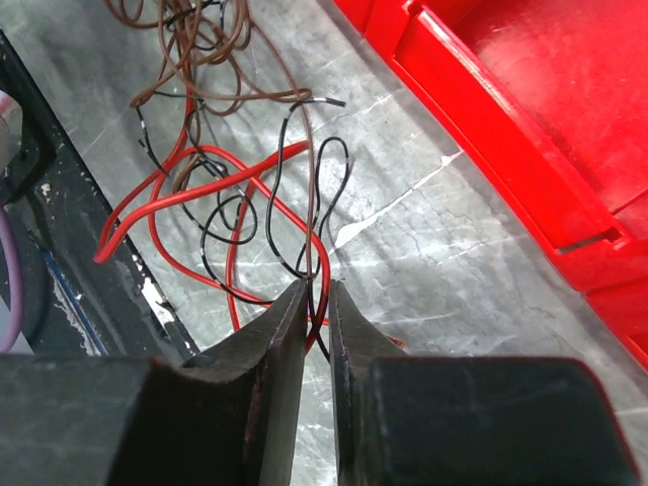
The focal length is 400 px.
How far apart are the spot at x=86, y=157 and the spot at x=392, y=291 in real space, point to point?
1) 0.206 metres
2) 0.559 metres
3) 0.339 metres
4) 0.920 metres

1)

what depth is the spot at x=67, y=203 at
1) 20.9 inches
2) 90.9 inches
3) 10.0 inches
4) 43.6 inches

3)

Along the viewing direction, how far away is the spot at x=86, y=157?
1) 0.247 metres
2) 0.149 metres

1)

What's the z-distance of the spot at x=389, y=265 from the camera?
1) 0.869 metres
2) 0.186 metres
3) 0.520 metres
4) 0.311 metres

2)

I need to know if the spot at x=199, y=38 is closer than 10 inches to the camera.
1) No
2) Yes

2)

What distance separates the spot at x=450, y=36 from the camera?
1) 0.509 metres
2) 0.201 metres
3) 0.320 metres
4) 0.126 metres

4)

